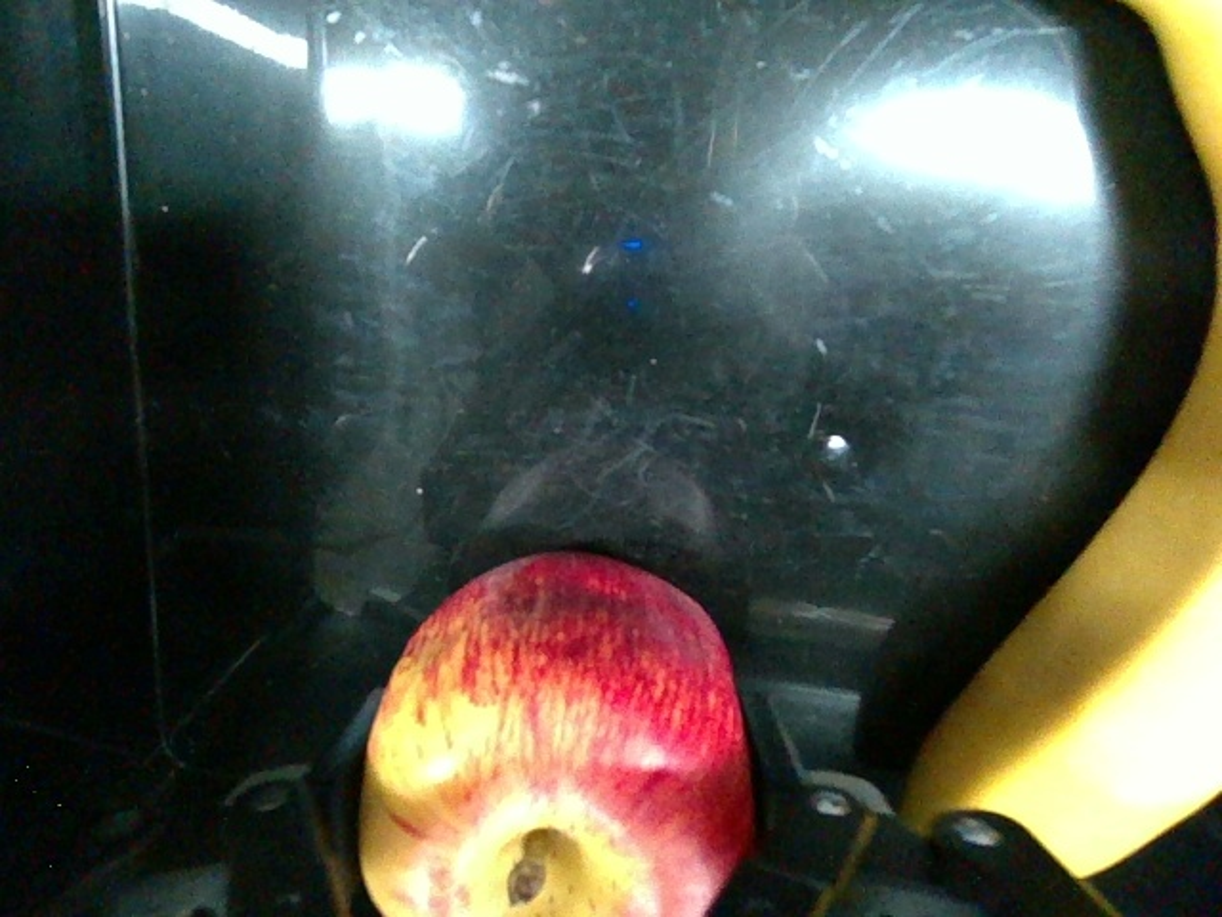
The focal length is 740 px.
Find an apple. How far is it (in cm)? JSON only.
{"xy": [558, 763], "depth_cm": 10.9}
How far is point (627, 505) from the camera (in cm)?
16.0
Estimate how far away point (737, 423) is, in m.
0.152
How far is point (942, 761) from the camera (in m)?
0.157
